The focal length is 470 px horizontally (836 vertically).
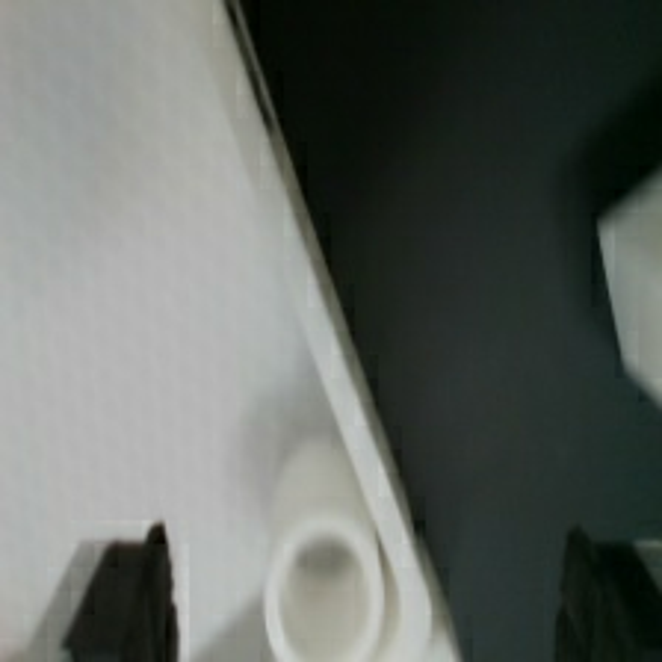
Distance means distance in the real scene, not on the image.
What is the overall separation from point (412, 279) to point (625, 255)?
6.3 cm

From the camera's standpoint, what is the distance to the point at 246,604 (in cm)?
16.4

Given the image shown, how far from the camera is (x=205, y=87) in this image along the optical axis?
0.129m

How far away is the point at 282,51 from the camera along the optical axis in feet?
0.428

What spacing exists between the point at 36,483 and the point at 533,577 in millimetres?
170

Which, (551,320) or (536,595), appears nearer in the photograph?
(551,320)

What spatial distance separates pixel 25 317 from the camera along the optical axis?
0.451ft

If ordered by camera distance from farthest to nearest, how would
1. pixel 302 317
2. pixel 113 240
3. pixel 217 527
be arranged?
pixel 217 527 > pixel 113 240 > pixel 302 317

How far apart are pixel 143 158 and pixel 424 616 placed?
0.107m

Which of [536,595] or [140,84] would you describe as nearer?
[140,84]

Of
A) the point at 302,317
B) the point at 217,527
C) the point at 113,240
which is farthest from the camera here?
the point at 217,527

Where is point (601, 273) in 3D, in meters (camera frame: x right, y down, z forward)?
(0.085, -0.009, 0.151)

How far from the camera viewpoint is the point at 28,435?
14.4 centimetres

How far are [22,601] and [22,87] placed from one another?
0.311 ft

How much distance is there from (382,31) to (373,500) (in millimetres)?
73

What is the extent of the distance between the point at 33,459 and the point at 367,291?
0.108 m

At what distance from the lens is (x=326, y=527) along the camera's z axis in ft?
0.430

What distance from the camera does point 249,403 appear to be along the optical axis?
0.487ft

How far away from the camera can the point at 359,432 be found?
0.390 feet

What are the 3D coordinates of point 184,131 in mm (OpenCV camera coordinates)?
(-42, -31, 131)

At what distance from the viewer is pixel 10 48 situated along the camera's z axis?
4.85 inches

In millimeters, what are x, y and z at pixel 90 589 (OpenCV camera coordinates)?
(-37, 23, 71)

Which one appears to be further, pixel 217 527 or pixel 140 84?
pixel 217 527
